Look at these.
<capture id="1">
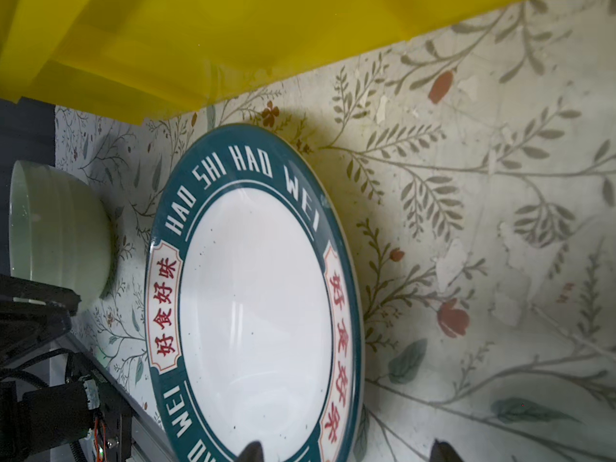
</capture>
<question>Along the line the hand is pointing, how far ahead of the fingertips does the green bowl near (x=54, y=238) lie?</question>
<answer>8.2 inches ahead.</answer>
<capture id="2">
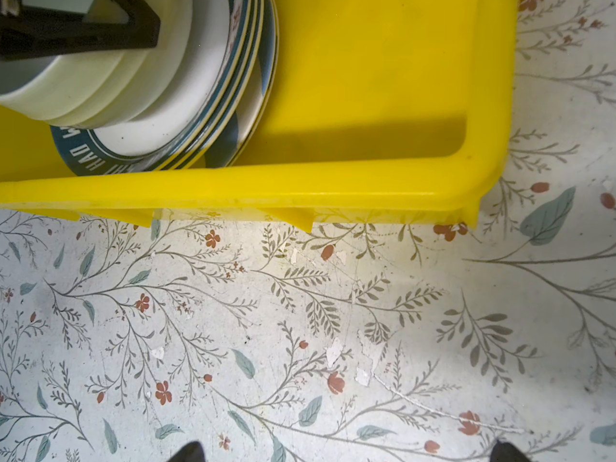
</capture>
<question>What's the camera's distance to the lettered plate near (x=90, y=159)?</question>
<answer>Maybe 9.4 inches.</answer>
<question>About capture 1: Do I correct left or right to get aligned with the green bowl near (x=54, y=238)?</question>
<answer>Left.</answer>
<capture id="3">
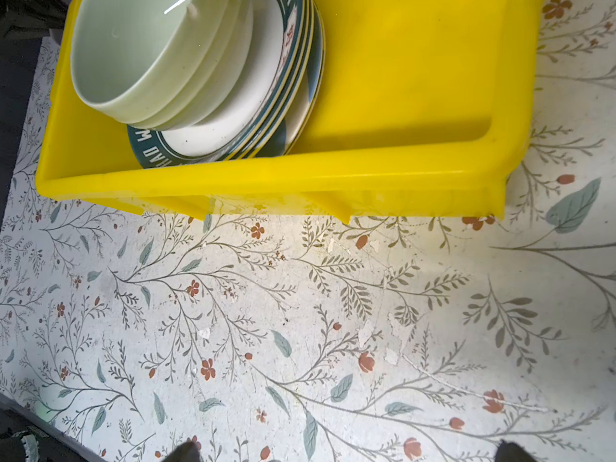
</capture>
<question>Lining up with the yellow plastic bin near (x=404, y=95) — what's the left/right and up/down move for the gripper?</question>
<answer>The move is 1.6 inches to the right and 3.6 inches up.</answer>
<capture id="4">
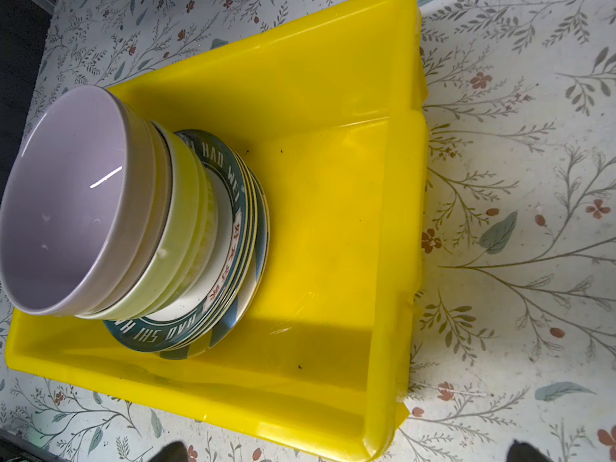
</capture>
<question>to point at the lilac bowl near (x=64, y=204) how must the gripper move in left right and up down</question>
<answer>8.9 inches to the left and 0.8 inches up.</answer>
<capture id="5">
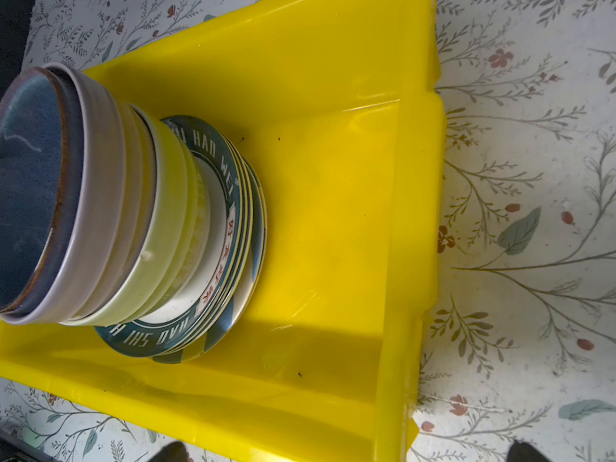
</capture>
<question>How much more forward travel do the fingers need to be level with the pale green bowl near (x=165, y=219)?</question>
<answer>5.4 inches in the pointing direction.</answer>
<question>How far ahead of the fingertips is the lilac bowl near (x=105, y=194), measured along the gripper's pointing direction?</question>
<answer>Estimated 4.5 inches.</answer>
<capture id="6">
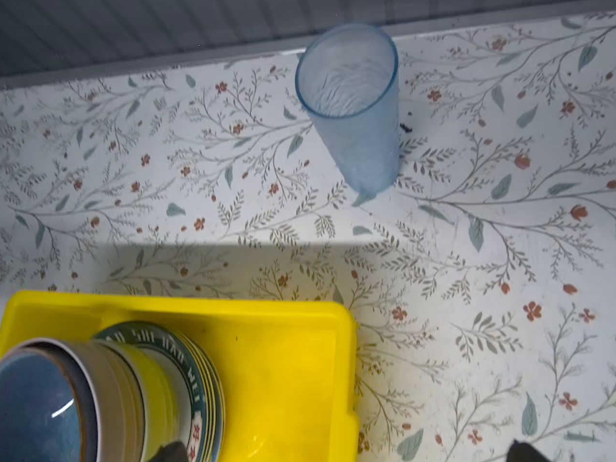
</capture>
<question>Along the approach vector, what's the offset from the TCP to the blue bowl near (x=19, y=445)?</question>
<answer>Approximately 4.9 inches.</answer>
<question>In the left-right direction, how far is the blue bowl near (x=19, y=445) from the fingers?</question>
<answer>Looks like 10.8 inches to the left.</answer>
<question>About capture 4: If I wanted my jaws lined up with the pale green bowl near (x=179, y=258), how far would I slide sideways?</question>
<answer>4.8 inches to the left to line up with the pale green bowl near (x=179, y=258).</answer>
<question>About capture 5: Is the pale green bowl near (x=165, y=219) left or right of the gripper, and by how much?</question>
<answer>Looks like 4.5 inches to the left.</answer>
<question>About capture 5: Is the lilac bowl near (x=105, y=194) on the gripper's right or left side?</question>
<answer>left</answer>
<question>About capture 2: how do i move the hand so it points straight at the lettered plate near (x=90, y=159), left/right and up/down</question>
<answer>Adjust 7.5 inches to the left and 2.1 inches up.</answer>
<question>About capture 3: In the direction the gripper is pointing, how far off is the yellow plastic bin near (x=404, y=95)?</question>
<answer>Roughly 7.7 inches.</answer>
